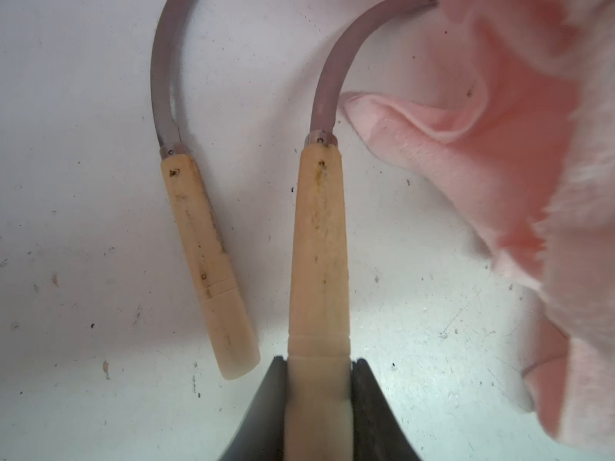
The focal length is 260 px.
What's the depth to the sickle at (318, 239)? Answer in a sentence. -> I'd estimate 4.4 inches.
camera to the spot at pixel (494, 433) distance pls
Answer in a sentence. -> It's 6.4 inches away.
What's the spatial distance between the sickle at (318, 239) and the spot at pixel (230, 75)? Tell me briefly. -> Close to 5.3 inches.
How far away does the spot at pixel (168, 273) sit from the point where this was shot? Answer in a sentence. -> It's 6.7 inches away.
